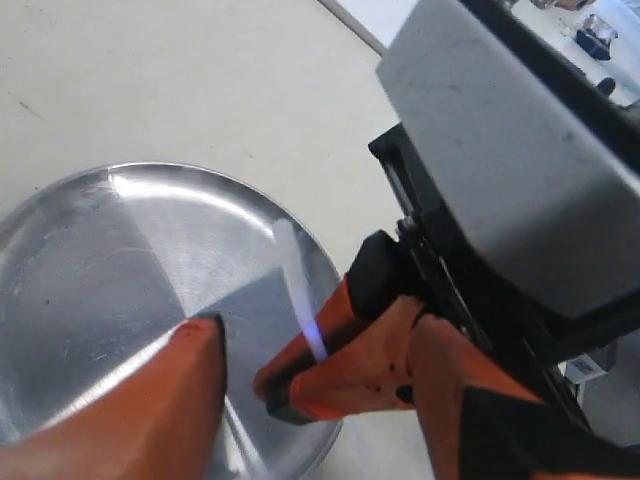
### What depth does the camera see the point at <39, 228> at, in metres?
0.327 m

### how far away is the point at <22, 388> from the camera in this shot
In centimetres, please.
27.6 cm

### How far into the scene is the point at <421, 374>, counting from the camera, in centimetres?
11.3 cm

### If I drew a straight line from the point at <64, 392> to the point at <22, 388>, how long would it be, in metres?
0.022 m

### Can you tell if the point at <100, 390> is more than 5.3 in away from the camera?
yes

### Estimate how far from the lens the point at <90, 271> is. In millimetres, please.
332 mm

